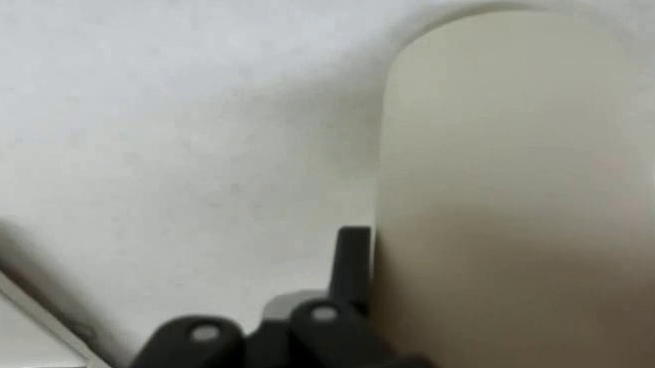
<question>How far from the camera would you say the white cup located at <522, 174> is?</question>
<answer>5.2 inches</answer>
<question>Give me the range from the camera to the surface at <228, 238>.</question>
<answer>10.4 inches</answer>
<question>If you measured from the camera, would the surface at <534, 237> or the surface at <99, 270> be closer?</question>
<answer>the surface at <534, 237></answer>
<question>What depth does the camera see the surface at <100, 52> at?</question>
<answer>7.3 inches</answer>
